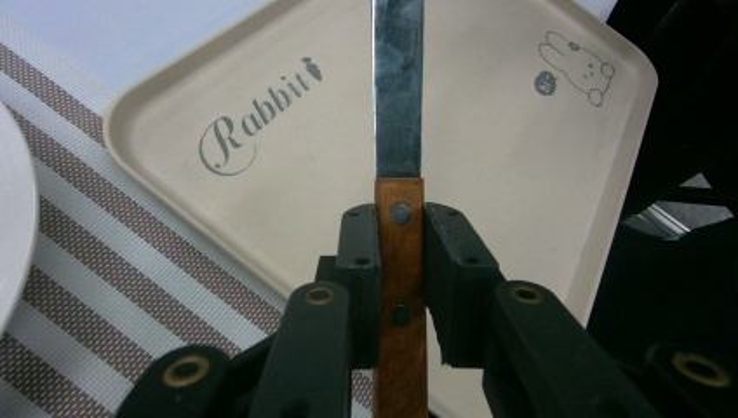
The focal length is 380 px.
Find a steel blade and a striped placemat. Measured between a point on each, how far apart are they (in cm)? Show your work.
Steel blade: pixel (397, 35), depth ≈ 9.5 cm
Striped placemat: pixel (136, 291), depth ≈ 16.6 cm
Gap across the image ≈ 13.6 cm
Depth gap = 16.6 - 9.5 = 7.1 cm
Distance = √(gap across the image² + depth gap²) = √(13.6² + 7.1²) = 15.3 cm
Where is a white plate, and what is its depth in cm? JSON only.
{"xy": [20, 195], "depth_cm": 14.0}
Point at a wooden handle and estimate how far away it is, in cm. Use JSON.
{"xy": [401, 373], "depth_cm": 9.3}
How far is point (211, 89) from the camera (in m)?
0.217
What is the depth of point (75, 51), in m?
0.210
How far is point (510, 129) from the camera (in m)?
0.276
